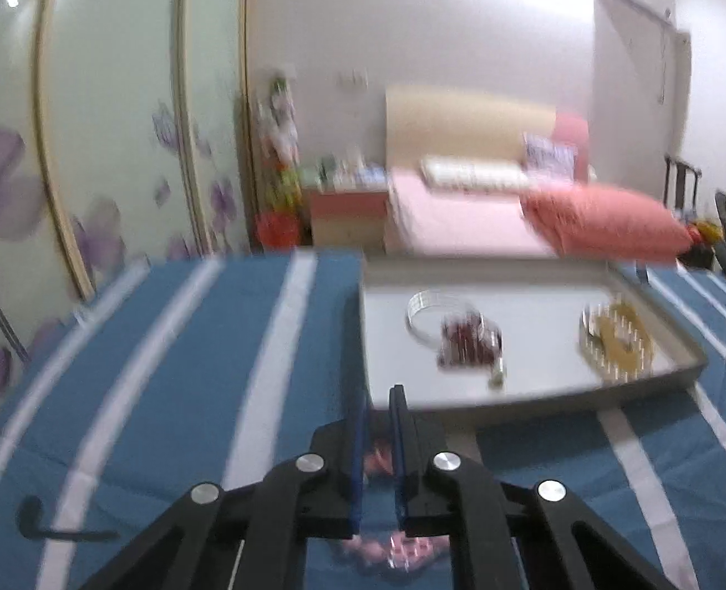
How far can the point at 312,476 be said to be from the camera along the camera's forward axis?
0.07 m

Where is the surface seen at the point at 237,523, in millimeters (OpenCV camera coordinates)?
(-29, 50, 59)

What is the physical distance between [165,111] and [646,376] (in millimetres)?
1529

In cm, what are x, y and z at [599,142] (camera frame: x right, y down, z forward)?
(175.9, -119.0, 192.7)

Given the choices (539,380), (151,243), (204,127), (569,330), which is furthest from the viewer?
(204,127)

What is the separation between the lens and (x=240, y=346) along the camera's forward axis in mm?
287

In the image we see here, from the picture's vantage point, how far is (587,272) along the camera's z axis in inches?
14.32

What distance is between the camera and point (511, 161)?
1995mm

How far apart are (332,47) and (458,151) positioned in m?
1.05

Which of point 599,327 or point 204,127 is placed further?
point 204,127

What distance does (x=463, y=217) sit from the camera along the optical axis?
4.738 ft

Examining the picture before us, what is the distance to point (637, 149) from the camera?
190.5 cm

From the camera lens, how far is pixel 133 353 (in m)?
0.28

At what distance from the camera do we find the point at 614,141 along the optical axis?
190.6cm

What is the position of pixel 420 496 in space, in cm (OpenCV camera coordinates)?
(1.3, 4.6, 6.8)

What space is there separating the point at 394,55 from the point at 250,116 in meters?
0.97

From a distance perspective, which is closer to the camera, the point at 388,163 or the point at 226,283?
the point at 226,283

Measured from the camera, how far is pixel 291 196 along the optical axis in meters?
1.99

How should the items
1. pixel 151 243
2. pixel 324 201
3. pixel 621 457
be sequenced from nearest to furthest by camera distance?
pixel 621 457, pixel 151 243, pixel 324 201

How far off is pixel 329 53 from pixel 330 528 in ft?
7.52

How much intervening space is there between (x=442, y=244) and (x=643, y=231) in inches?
33.09

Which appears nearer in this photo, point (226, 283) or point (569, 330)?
point (569, 330)

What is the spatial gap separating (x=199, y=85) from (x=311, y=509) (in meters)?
1.74
